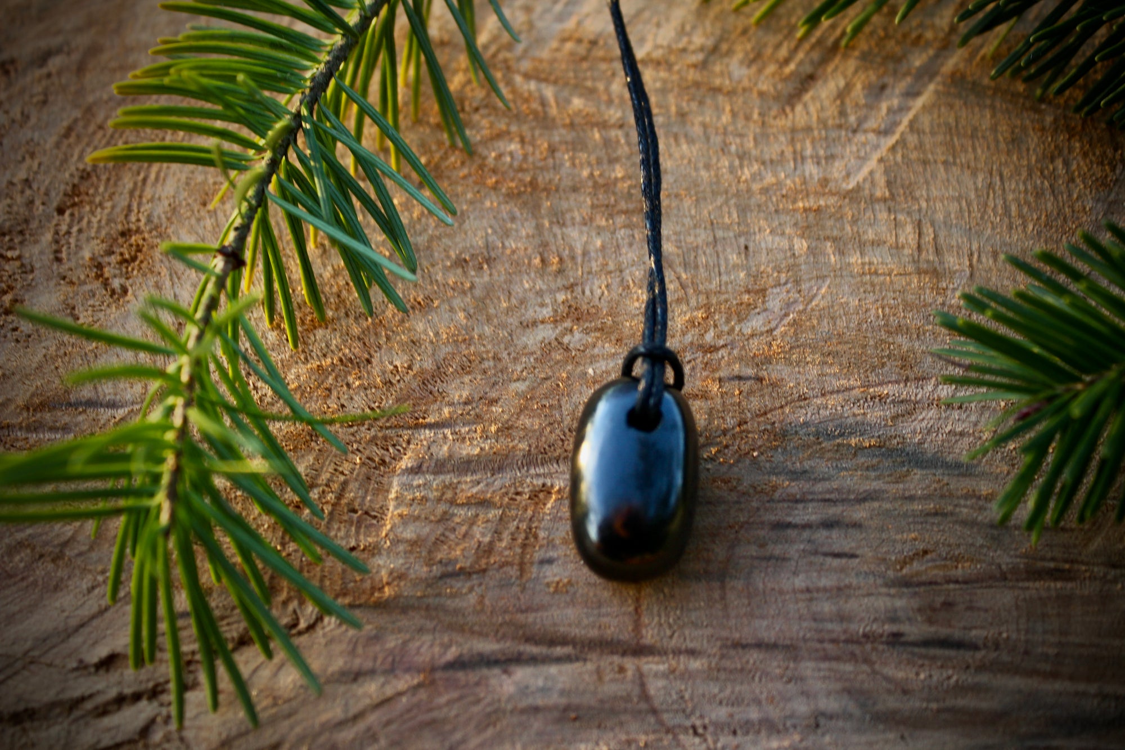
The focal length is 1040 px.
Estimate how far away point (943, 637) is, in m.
0.132
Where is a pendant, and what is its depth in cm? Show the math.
Position in the image: (633, 481)
Edge pixels: (626, 580), (638, 348)
Size in the image = √((638 - 626)² + (580 - 348)²) = 232 px
Real size ≈ 2.9 cm
Depth = focal length × real size / size in the image = 1040 × 2.9 / 232 = 13.0 cm
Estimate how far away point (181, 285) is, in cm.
16.0
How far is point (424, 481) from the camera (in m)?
0.143
